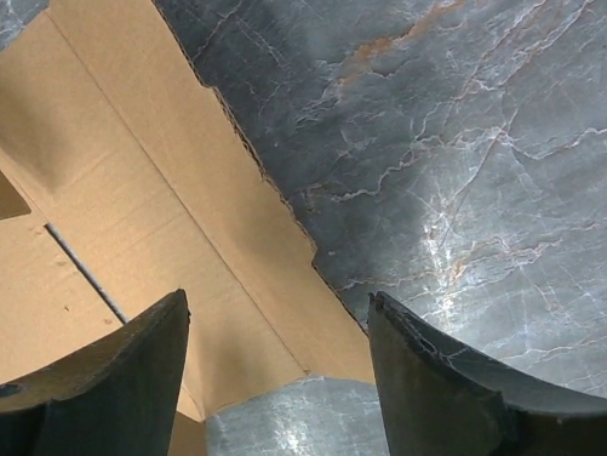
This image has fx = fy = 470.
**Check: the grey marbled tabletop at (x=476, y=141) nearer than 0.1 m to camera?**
no

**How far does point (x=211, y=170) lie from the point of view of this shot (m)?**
Estimated at 0.187 m.

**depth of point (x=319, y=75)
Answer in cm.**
Somewhere near 17.1 cm.

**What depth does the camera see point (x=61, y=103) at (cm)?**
It's 18.2 cm away.

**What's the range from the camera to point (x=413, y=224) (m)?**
Roughly 0.184 m.

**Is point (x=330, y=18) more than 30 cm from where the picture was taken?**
no

